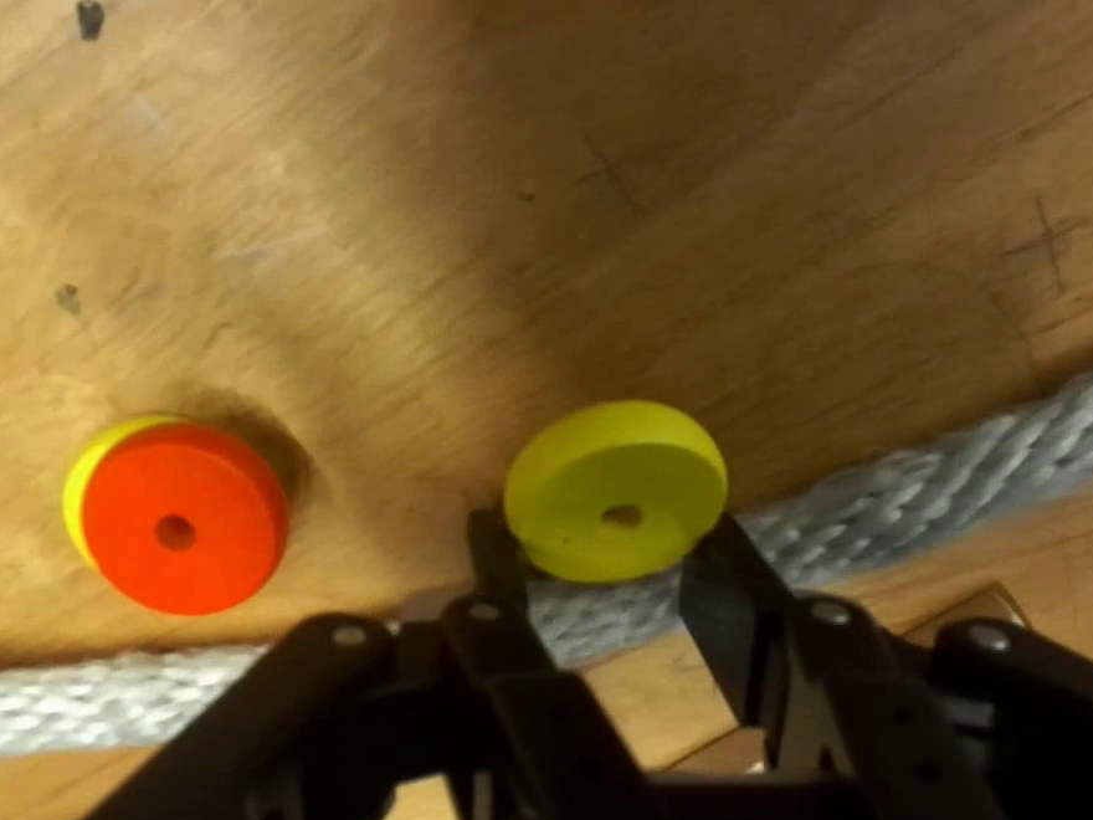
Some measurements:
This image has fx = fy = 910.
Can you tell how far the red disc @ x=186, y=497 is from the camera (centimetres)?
Its depth is about 15.9 centimetres.

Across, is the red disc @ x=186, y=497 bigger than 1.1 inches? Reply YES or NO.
YES

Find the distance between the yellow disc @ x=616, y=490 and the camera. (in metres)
Looks like 0.151 metres.

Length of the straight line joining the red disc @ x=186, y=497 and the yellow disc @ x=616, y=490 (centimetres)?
Roughly 7.4 centimetres in a straight line.

